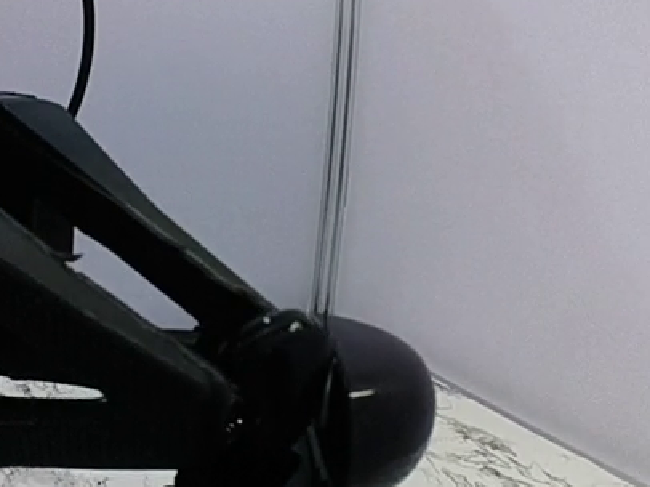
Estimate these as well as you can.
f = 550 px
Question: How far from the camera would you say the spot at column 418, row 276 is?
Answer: 84.3 cm

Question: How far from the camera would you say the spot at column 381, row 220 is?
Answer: 90.2 cm

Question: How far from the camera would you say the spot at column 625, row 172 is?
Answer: 57.8 cm

